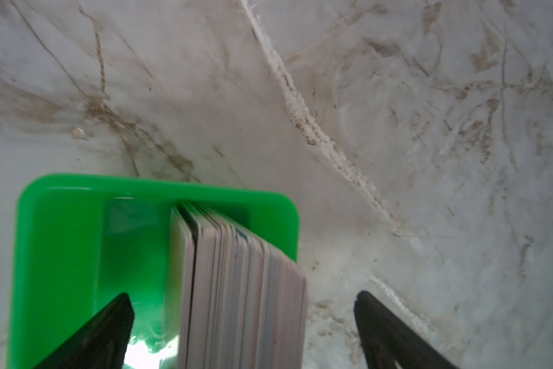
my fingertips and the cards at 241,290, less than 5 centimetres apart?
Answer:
Yes.
